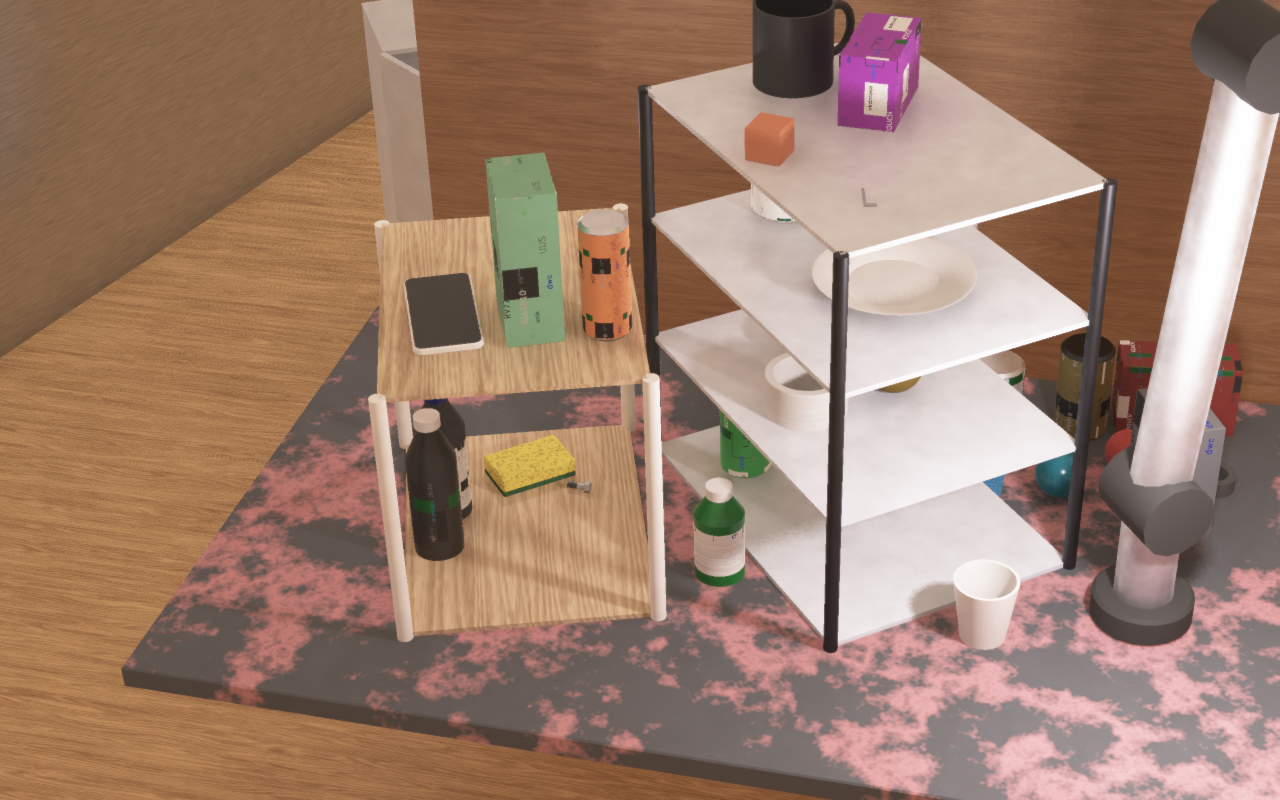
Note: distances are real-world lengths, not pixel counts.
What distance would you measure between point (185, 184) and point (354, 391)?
2.146 metres

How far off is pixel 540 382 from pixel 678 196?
0.908 meters

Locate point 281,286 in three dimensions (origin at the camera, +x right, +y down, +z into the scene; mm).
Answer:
(-787, -249, 4509)

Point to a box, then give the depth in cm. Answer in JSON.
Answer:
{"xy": [526, 249], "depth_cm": 211.2}

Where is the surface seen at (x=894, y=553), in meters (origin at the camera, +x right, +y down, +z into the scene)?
(0.293, 0.176, 2.362)

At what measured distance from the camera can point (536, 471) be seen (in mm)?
2479

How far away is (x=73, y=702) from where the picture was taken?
3.383 metres

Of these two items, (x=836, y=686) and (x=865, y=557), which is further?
(x=865, y=557)

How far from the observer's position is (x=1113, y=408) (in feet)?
8.503

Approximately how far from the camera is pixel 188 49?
4.571 metres

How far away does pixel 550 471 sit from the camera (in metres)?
2.488

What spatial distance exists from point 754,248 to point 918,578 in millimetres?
416

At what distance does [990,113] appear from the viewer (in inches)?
87.12

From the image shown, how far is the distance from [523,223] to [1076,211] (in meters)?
1.022

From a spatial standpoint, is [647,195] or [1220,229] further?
[647,195]

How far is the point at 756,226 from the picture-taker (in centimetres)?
235.3

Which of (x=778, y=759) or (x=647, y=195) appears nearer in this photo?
(x=778, y=759)

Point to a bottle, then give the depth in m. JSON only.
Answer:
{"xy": [719, 536], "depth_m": 2.290}

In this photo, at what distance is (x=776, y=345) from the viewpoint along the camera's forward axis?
2442mm
